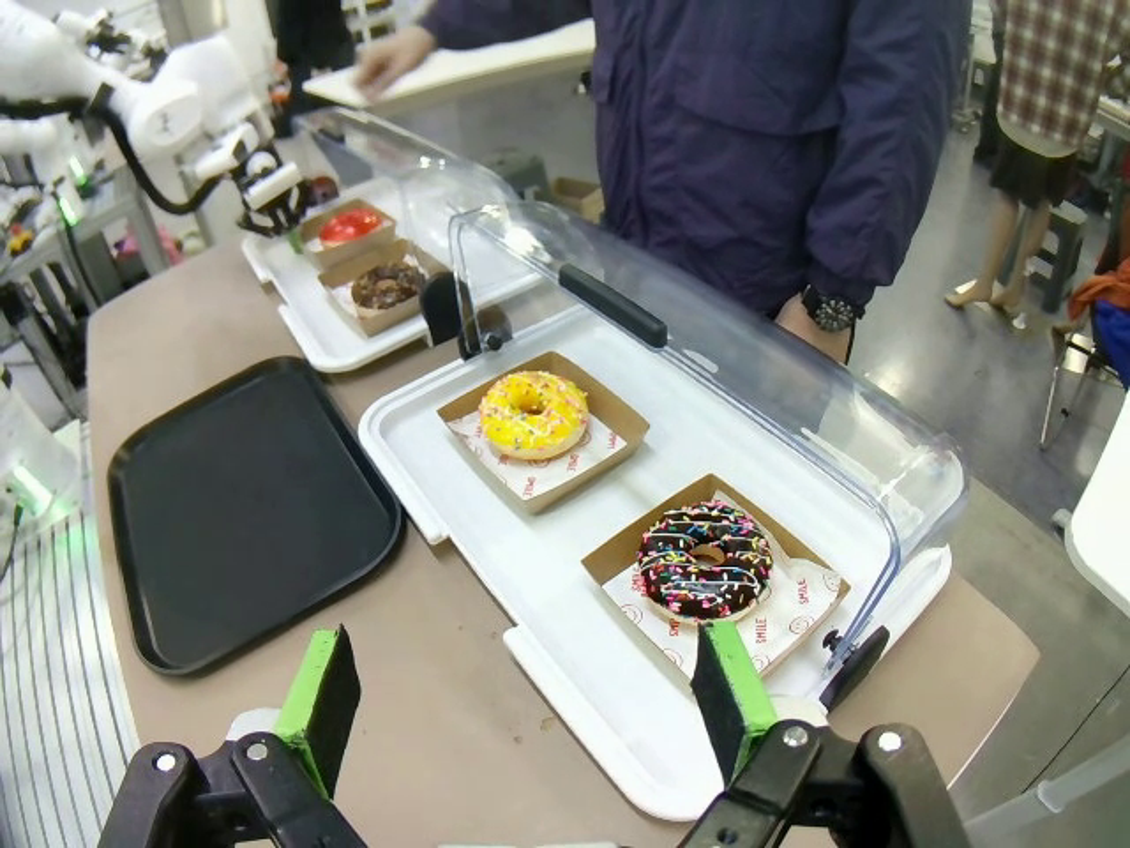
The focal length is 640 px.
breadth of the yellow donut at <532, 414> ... 8.6cm
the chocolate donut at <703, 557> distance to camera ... 41.1cm
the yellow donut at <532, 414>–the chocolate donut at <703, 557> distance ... 19.6cm
